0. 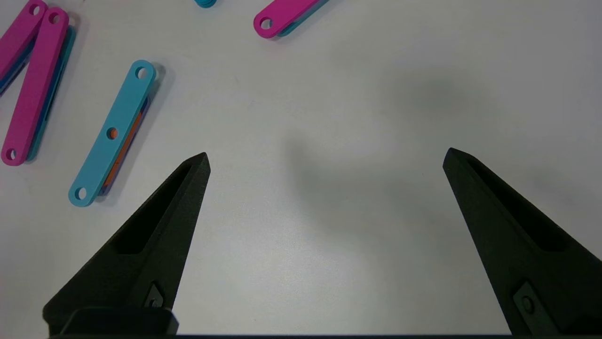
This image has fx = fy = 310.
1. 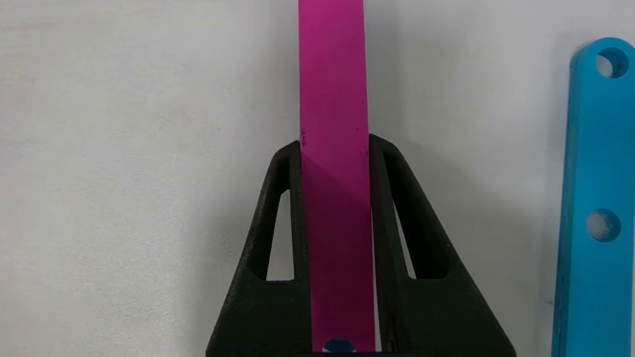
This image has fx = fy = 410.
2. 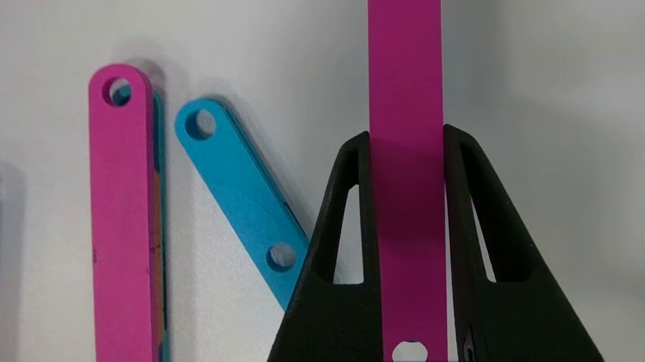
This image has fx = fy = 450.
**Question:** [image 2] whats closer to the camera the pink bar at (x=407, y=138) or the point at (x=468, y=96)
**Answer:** The pink bar at (x=407, y=138).

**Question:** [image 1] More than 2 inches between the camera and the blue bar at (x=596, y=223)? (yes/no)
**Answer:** Yes.

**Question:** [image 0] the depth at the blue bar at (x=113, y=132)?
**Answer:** 9.1 inches.

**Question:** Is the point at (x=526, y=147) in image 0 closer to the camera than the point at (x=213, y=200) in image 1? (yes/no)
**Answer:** No.

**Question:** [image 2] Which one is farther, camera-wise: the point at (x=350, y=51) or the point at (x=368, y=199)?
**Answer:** The point at (x=350, y=51).

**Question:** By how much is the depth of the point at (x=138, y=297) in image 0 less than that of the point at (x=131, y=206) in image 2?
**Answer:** 3.1 inches.

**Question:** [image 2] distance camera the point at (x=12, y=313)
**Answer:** 6.8 inches.

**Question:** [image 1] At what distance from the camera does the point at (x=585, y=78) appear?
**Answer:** 5.1 inches.

